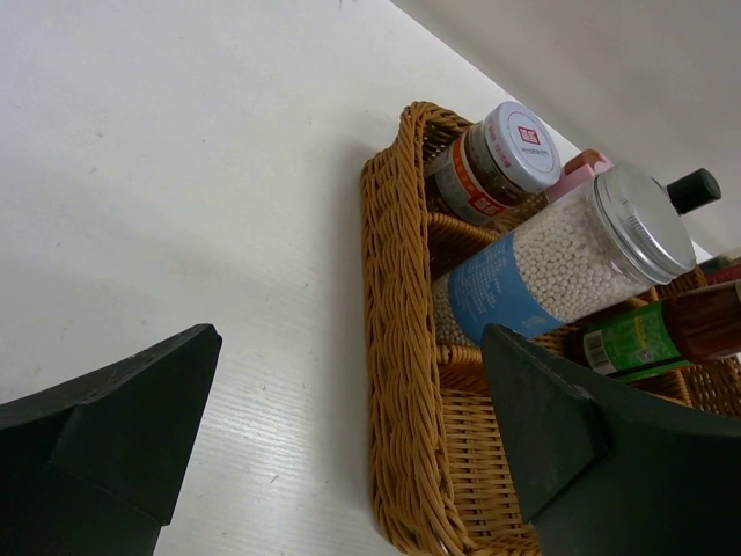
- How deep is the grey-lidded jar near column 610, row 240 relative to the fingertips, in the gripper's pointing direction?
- 5.5 cm
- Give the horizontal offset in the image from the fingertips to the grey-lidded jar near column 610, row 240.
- right: 11.2 cm
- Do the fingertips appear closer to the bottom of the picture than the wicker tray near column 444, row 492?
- no
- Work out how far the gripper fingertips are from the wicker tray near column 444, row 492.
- 9.8 cm
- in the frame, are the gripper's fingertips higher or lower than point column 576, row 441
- higher
